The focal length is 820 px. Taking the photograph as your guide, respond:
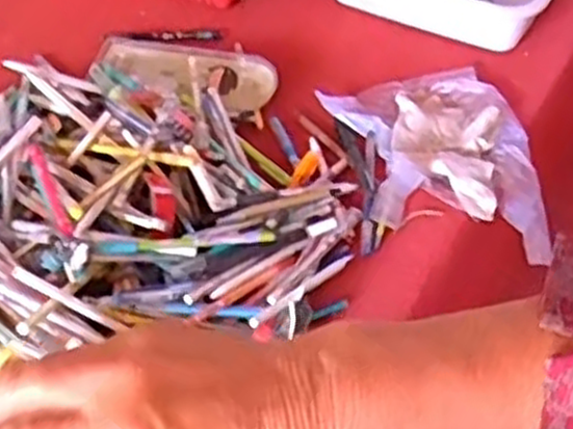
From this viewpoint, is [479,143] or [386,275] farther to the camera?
[479,143]

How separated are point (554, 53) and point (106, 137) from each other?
0.55 m

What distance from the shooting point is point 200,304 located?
0.69 m

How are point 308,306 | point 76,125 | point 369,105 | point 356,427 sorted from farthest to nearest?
point 369,105, point 76,125, point 308,306, point 356,427

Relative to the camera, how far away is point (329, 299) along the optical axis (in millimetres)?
727

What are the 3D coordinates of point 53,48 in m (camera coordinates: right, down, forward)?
(-0.296, -0.213, 1.084)

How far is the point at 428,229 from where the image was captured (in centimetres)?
78.1

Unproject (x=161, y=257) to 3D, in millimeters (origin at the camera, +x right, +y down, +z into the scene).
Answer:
(-106, 37, 715)

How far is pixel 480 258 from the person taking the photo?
77.9 cm

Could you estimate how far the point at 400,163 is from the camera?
79.0 cm

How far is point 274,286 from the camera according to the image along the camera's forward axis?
28.02 inches

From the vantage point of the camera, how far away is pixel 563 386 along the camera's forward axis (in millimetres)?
297

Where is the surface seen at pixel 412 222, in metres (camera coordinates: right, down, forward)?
(0.121, 0.008, 0.785)

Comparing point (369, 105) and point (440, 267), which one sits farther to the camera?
point (369, 105)

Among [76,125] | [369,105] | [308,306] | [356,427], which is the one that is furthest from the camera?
[369,105]

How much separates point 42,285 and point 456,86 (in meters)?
0.48

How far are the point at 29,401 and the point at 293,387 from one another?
0.296ft

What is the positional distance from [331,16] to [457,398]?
777 millimetres

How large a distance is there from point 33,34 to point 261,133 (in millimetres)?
412

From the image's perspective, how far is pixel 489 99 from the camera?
0.87 m

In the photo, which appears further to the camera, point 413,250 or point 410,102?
point 410,102

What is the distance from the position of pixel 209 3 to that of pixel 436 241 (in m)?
0.45

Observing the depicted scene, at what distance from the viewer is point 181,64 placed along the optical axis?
93.6cm
